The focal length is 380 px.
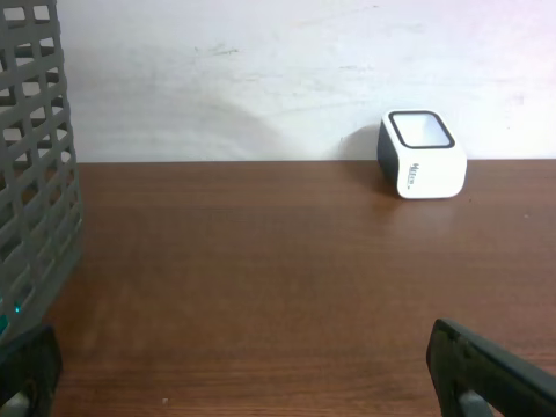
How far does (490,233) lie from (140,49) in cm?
53.2

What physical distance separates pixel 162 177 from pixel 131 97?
0.14m

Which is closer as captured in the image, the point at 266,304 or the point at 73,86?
the point at 266,304

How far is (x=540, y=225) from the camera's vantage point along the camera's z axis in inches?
18.92

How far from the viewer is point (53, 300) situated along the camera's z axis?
1.089ft

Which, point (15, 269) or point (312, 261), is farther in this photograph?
point (312, 261)

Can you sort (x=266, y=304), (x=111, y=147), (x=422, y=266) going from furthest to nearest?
1. (x=111, y=147)
2. (x=422, y=266)
3. (x=266, y=304)

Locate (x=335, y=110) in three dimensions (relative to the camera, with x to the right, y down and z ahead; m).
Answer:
(0.089, -0.155, 0.605)

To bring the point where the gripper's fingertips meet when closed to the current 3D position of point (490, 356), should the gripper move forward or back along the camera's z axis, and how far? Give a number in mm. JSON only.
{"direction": "back", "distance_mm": 19}

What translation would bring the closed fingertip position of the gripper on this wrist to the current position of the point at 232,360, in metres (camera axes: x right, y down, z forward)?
(-0.027, 0.083, 0.192)

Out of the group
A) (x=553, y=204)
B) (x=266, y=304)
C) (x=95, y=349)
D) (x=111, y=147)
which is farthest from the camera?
(x=111, y=147)

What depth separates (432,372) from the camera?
0.10 meters

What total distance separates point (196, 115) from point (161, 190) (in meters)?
0.15

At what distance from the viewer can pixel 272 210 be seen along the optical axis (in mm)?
490

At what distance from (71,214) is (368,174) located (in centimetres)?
42.4

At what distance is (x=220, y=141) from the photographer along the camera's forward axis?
2.044ft

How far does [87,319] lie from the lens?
1.030 ft

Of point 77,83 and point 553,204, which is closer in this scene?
point 553,204

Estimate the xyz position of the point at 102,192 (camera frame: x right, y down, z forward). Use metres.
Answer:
(-0.250, -0.022, 0.517)

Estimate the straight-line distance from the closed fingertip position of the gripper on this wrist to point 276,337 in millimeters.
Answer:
227

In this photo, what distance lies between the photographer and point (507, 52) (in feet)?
1.88

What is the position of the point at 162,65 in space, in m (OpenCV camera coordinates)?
(-0.175, -0.217, 0.558)

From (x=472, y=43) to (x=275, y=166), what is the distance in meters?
0.34

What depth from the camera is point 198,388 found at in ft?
0.87

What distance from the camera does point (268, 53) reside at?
55.7 centimetres

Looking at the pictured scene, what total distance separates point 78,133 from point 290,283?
46.4 centimetres

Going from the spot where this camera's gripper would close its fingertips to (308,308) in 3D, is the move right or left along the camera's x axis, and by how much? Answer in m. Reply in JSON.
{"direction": "right", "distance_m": 0.036}
